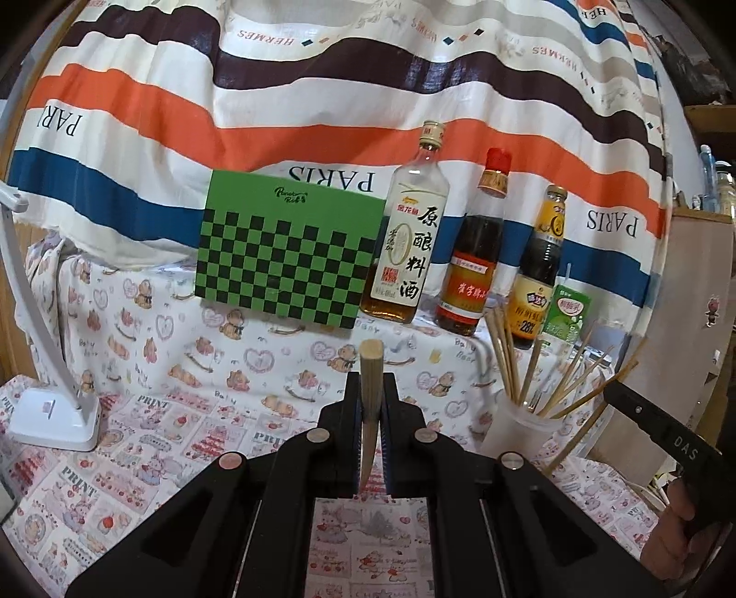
**camera to pixel column 302, row 188 distance pls
In centimeters, please.**
23.4

**Compare the depth of pixel column 506, row 236 and the green checked box at column 285, row 257; which is closer to the camera?**
green checked box at column 285, row 257

**Compare the bear-print cloth at column 160, row 322 with the small green carton at column 568, row 316: which one is closer to the camera?**
bear-print cloth

**what is distance of the striped cloth at column 229, row 116 to the camera
In centimeters, please.**
26.0

**Which one's nearer, pixel column 320, row 437 or pixel column 244, row 384?**
pixel column 320, row 437

**Using depth, how far is pixel column 203, row 115 from the bear-print cloth at column 160, row 322? In centimeters, please.**
25.5

**Can you tell how far pixel column 153, row 263 is from the camera? In centimeters, please.**
29.0

